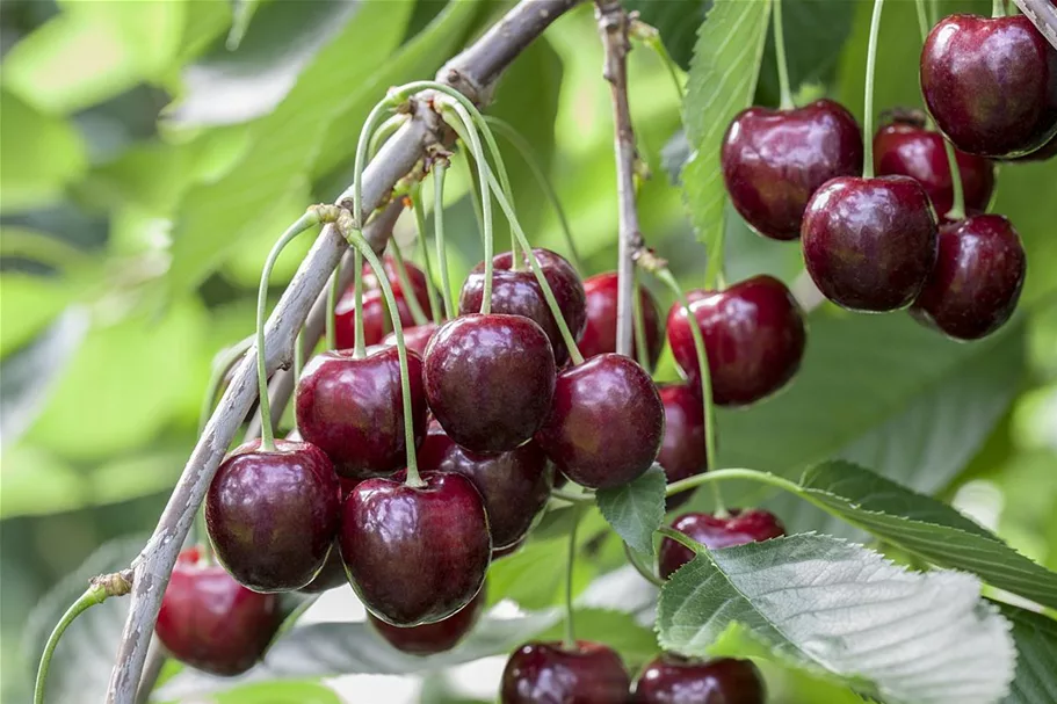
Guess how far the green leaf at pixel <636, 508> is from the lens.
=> Its depth is about 34.4cm.
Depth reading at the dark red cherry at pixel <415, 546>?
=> Estimated at 32.6cm.
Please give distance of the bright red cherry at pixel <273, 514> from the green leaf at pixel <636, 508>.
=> Close to 6.4cm.
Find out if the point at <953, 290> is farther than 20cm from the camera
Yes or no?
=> Yes
